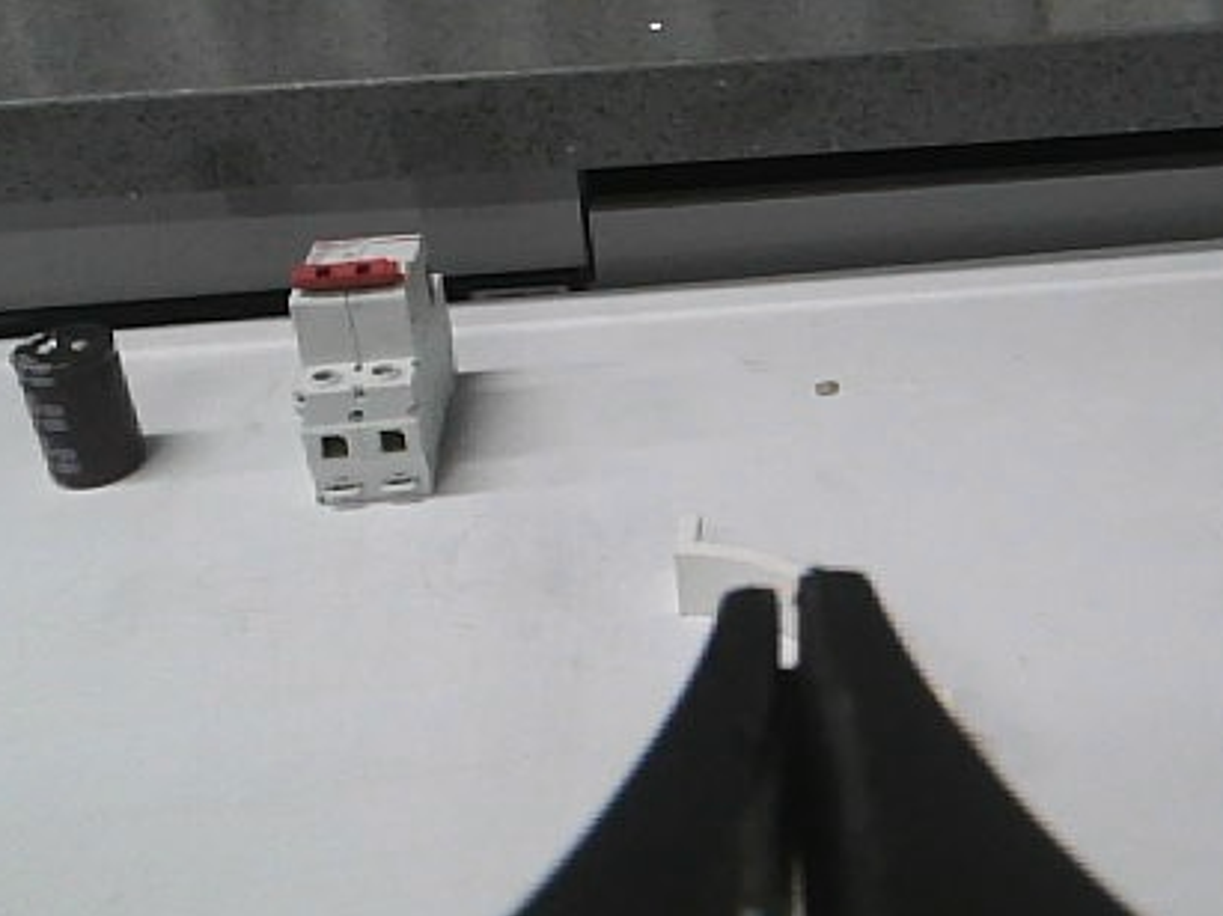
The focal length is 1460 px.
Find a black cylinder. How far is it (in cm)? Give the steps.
Pixel: (66, 370)
Edges: (56, 332), (107, 484)
Size in the image = √((107 - 56)² + (484 - 332)²) = 160 px
Real size ≈ 5.2 cm
Depth = focal length × real size / size in the image = 1460 × 5.2 / 160 = 47.5 cm
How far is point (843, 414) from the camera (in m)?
0.498
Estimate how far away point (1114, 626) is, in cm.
39.7
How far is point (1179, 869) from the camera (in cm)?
32.4
